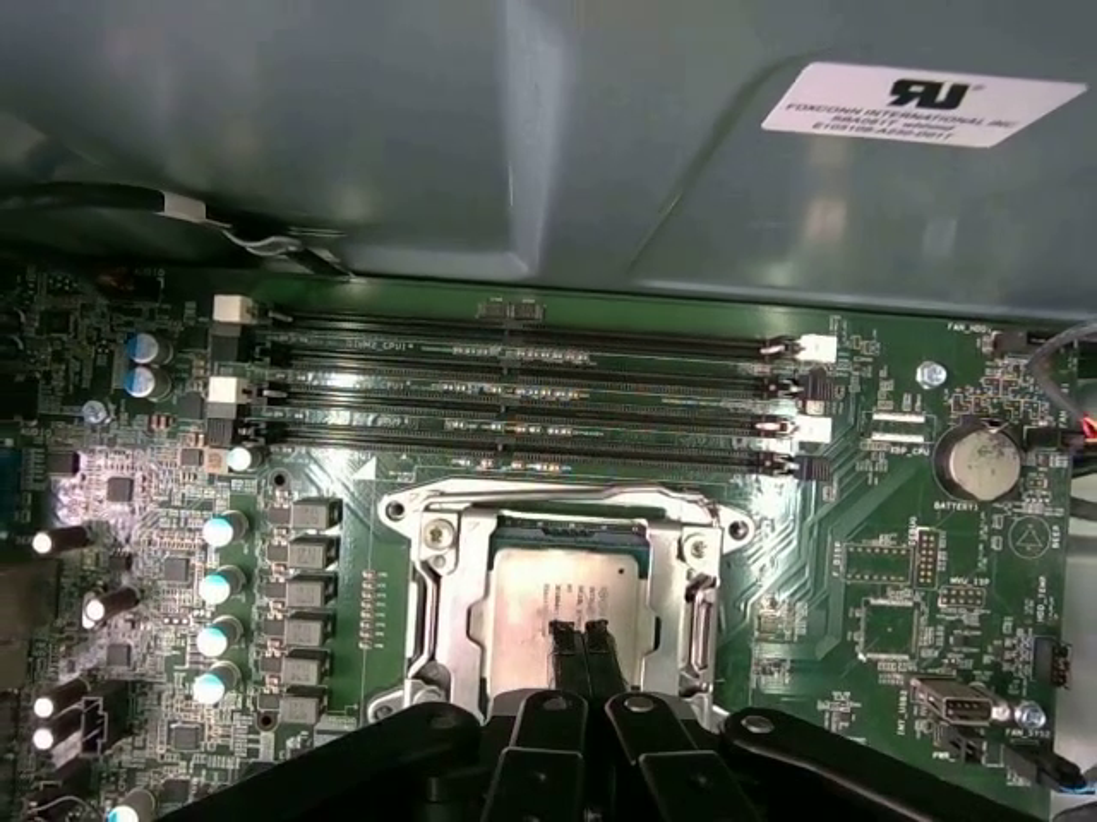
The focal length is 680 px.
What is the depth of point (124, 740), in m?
0.186
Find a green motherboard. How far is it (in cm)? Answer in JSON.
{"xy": [892, 567], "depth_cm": 19.2}
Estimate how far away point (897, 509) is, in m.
0.192
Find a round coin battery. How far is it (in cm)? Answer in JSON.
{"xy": [976, 459], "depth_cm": 18.7}
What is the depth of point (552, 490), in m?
0.187
